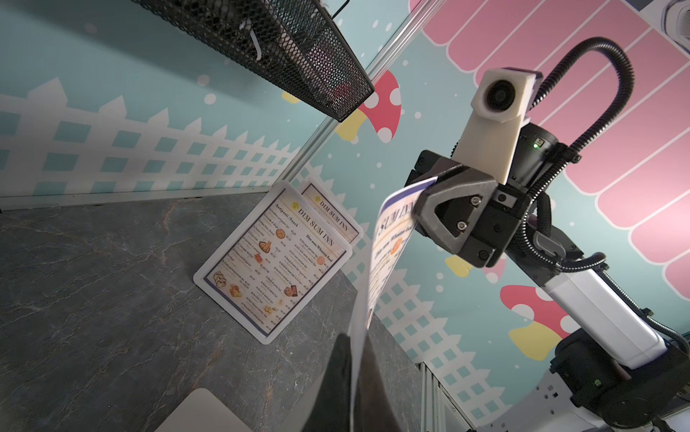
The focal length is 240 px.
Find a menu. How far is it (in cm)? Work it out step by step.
Pixel: (286, 252)
Edge pixels: (228, 311), (318, 214)
Apparent size = √((318 − 228)² + (311 − 214)²) = 132 px
Physical size ≈ 21.8 cm
Depth = focal length × physical size / apparent size = 240 × 21.8 / 132 = 39.6 cm
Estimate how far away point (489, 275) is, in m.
0.692
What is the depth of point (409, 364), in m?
0.720
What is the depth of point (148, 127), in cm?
38.8
